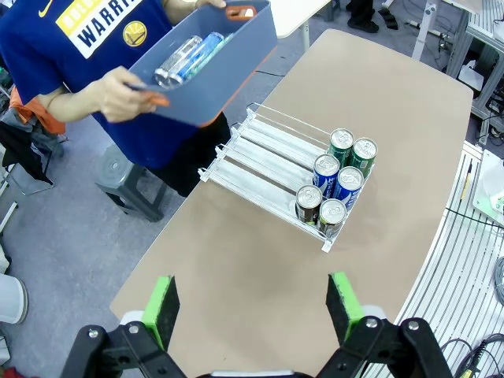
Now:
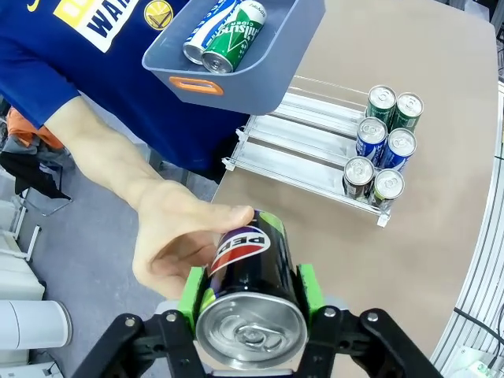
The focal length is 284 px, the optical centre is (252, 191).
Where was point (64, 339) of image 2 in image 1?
[17, 317]
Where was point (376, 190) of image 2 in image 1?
[320, 215]
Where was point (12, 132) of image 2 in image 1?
[13, 105]
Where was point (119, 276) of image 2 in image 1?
[83, 268]
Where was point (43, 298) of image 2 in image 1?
[6, 272]
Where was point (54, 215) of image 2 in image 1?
[34, 196]
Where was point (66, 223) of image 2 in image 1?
[43, 206]
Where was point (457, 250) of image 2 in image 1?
[393, 284]
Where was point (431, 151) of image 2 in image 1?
[383, 194]
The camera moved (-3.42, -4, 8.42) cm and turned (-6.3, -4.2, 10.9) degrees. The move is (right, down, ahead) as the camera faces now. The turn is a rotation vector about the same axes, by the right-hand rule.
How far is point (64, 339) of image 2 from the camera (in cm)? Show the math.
In image 1: (17, 317)
Lens distortion: too large to triangulate
Estimated depth ≈ 160.4 cm
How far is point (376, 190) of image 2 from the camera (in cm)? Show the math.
In image 1: (320, 215)
Lens distortion: too large to triangulate
Estimated depth ≈ 44.2 cm
